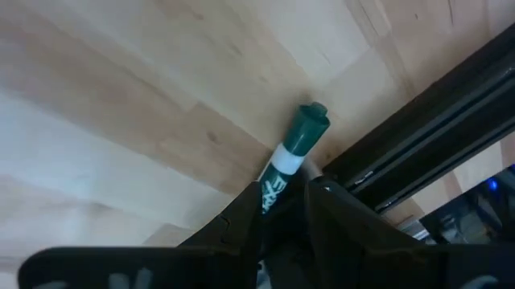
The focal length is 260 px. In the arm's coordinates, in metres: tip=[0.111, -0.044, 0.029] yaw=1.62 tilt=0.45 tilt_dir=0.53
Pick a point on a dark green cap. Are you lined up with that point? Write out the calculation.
Dark green cap: pixel (310, 124)
Going straight down, the gripper lands at: (259, 123)
Gap right in the picture ≈ 0.022 m
Gap up in the picture ≈ 0.005 m
Picture right, in the arm's axes = (cos(yaw), sin(yaw)) = (cos(1.62), sin(1.62)) = (-0.049, 0.999)
Picture up, in the arm's axes = (-sin(yaw), cos(yaw)) = (-0.999, -0.049)
Move = gap right · picture right + gap up · picture up = 0.022 · (-0.049, 0.999) + 0.005 · (-0.999, -0.049) = (-0.006, 0.022) m
Goal = tip + move = (0.111, -0.044) + (-0.006, 0.022) = (0.105, -0.022) m
Distance to move = √((-0.006)² + 0.022²) = 0.023 m
Lined up (within 0.02 m)? 0.023 ≥ 0.02, so no
